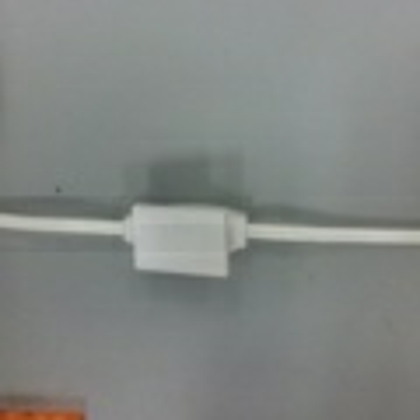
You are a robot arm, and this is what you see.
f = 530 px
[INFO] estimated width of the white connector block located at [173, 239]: 0.029m
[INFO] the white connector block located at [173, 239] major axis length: 0.053m
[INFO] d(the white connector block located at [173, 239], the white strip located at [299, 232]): 0.060m
